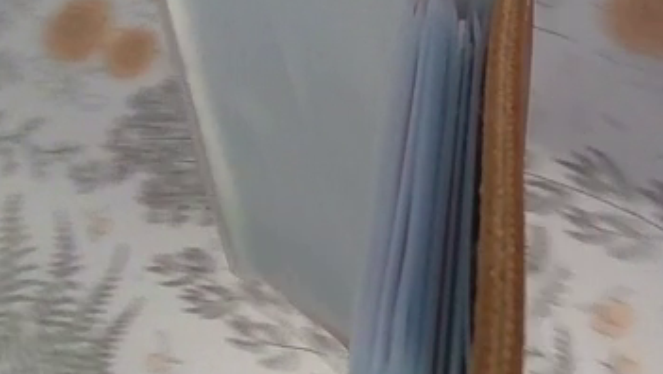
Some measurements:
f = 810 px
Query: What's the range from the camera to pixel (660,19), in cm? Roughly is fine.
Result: 32
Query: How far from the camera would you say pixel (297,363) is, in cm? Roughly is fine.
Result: 32
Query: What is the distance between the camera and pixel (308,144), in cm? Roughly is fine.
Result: 15
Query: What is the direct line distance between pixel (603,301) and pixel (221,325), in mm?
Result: 155
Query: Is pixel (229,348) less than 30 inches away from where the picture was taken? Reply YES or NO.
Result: YES
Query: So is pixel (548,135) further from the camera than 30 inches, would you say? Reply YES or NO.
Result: NO
